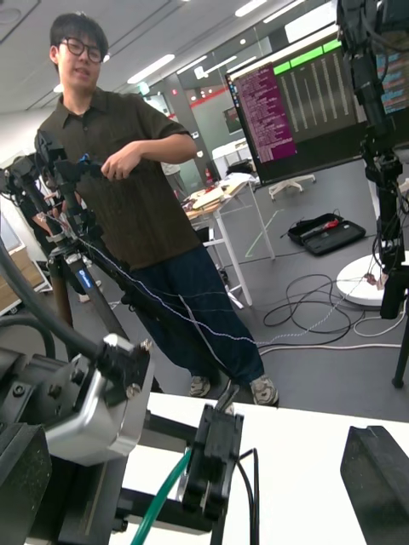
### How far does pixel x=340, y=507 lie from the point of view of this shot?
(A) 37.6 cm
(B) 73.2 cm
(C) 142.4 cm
A

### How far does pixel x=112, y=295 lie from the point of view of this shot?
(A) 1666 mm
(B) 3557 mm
B

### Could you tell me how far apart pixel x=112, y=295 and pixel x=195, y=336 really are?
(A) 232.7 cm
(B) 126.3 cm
A

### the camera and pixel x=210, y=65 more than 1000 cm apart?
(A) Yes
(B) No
B

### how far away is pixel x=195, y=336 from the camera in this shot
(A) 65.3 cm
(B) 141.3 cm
B

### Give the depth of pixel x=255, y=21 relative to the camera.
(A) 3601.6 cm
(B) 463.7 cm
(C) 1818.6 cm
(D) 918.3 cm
B

